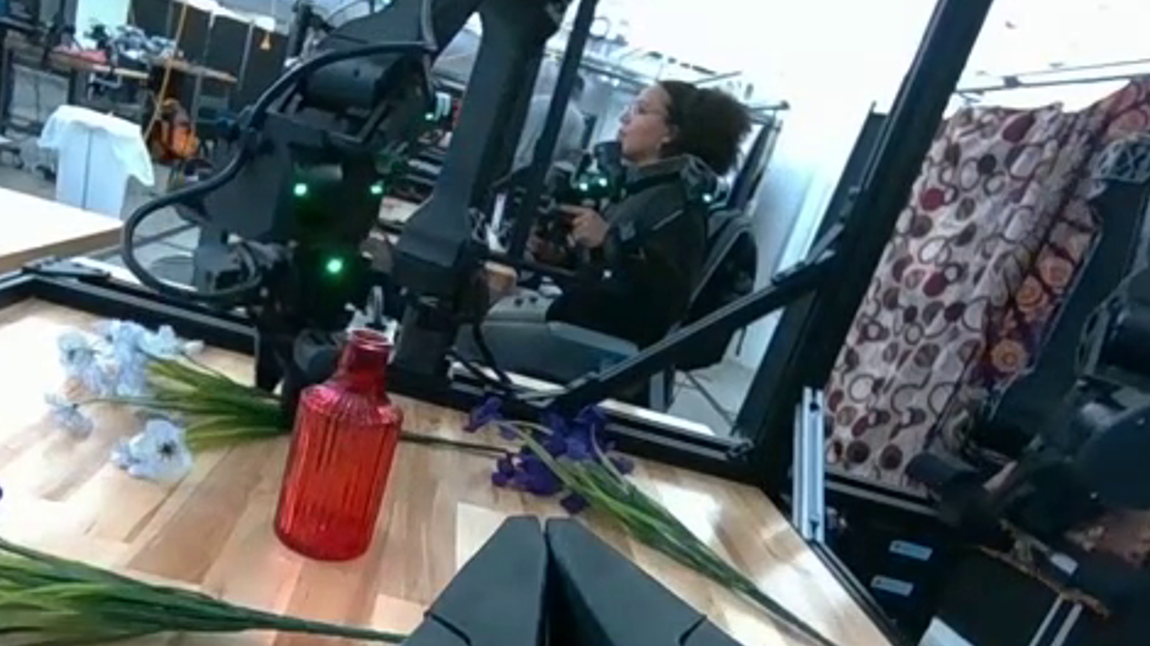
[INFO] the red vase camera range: 43.3 centimeters
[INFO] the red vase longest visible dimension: 13.2 centimeters
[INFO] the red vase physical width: 5.6 centimeters
